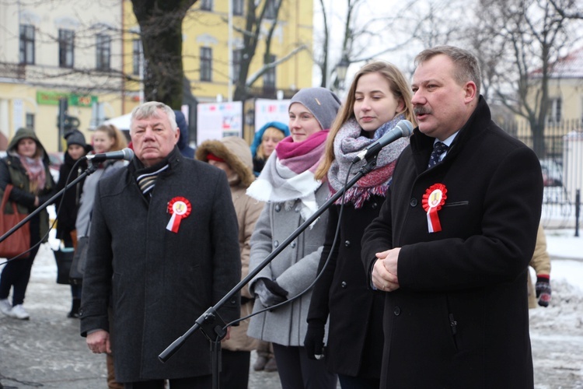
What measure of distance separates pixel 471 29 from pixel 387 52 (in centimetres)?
398

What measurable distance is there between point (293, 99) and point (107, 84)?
10.4m

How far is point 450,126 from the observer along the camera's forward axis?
293 cm

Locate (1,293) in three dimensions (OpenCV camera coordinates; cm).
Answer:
(-319, 109, 895)

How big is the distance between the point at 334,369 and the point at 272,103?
35.9ft

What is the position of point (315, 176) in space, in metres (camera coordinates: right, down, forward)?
(0.12, -0.09, 4.17)

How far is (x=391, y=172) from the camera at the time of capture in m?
3.72

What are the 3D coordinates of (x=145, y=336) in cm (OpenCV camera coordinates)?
(-73, 71, 404)

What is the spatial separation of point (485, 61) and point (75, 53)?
25.2m

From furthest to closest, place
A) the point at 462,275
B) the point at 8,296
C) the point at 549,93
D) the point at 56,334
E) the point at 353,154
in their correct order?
the point at 549,93
the point at 8,296
the point at 56,334
the point at 353,154
the point at 462,275

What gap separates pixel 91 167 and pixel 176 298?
3.05ft

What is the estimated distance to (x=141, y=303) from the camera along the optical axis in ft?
13.4

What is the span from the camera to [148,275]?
13.4ft

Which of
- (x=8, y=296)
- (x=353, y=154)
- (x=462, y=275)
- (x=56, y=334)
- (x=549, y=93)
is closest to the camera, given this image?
(x=462, y=275)

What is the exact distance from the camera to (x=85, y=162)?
29.0ft

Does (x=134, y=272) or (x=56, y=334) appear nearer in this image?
(x=134, y=272)

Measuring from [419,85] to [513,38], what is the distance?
25.6 meters

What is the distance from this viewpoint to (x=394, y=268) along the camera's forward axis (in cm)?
287

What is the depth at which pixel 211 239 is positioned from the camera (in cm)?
423

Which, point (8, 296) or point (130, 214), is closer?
point (130, 214)

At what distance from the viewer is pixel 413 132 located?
306cm

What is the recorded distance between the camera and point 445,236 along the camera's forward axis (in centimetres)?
281

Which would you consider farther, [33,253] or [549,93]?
[549,93]
